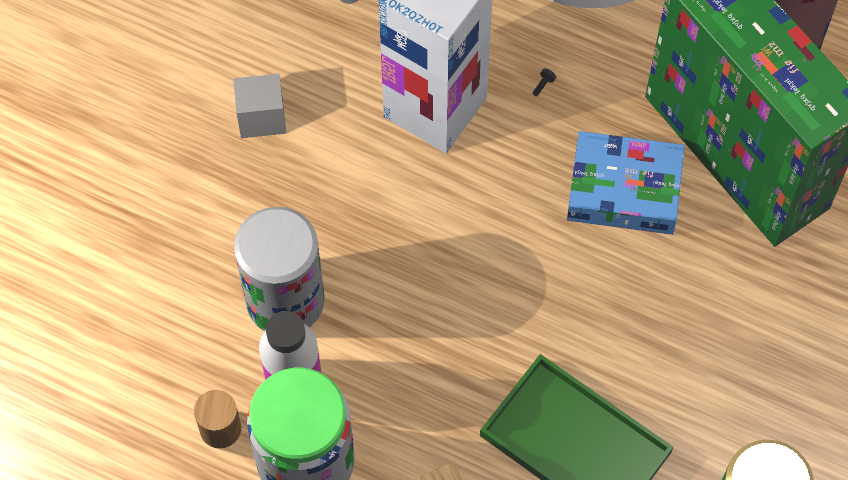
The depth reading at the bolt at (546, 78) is 6ft.
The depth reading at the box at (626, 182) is 6ft.
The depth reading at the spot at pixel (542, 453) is 5ft.
